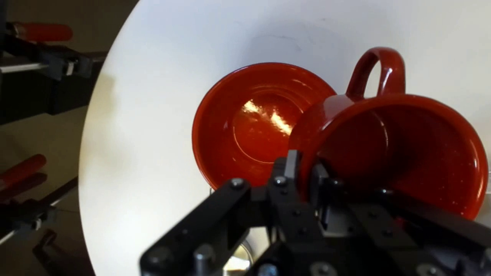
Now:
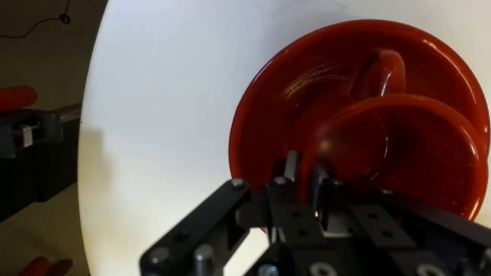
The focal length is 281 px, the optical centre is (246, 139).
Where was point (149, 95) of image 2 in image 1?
[155, 63]
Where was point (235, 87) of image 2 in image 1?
[215, 77]
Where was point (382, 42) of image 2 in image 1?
[305, 79]
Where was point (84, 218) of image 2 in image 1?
[85, 134]
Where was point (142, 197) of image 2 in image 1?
[130, 132]
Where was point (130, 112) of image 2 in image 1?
[139, 71]
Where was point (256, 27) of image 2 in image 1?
[240, 41]
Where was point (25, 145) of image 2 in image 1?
[67, 73]
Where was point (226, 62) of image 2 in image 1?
[214, 57]
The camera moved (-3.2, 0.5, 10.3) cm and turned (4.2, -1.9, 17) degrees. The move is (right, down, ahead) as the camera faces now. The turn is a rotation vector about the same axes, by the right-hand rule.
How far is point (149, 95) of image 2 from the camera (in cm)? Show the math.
Same point in image 1: (155, 63)
Lens distortion: small
With the camera's turn undone = (155, 63) rotated by (-4.2, 1.9, -17) degrees = (151, 113)
Shift in y = 113 - 95 = 18 px
Pixels from centre = 113 - 139 = -26 px
Depth = (focal length · move down - pixels from centre · move ahead) / shift = (281 · 0.5 - (-26) · 10.3) / 18 = (140.5 - (-267.8)) / 18 = 408.3 / 18 = 22.7 cm
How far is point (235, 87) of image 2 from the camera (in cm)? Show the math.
Same point in image 1: (215, 77)
Lens distortion: small
With the camera's turn undone = (215, 77) rotated by (-4.2, 1.9, -17) degrees = (211, 108)
Shift in x = 211 - 235 = -24 px
Pixels from centre = 211 - 246 = -35 px
Depth = (focal length · move right - pixels from centre · move ahead) / shift = (281 · (-3.2) - (-35) · 10.3) / (-24) = (-899.2 - (-360.5)) / (-24) = -538.7 / (-24) = 22.4 cm
